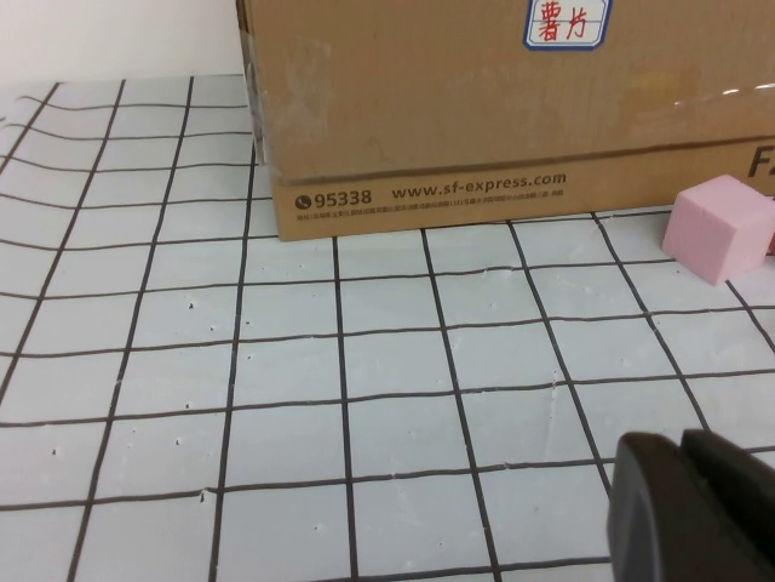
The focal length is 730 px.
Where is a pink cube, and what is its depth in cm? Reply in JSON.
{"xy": [722, 221], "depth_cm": 34.9}
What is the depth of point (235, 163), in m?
0.464
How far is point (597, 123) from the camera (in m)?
0.371
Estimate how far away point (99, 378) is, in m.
0.324
